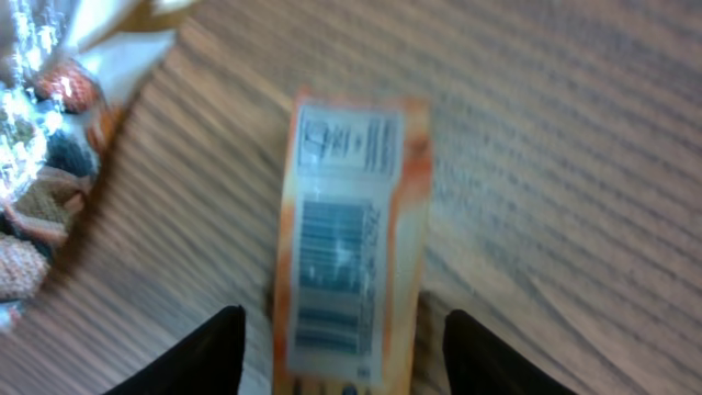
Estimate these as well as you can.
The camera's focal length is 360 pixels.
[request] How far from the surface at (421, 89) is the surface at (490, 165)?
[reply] 3.2 centimetres.
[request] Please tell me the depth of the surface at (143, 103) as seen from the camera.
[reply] 11.1 centimetres.
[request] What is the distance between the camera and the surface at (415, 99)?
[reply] 11.1 centimetres.
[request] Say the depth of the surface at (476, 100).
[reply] 11.1 centimetres.
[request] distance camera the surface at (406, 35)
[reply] 11.2 centimetres.
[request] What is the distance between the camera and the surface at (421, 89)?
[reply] 11.1 centimetres.
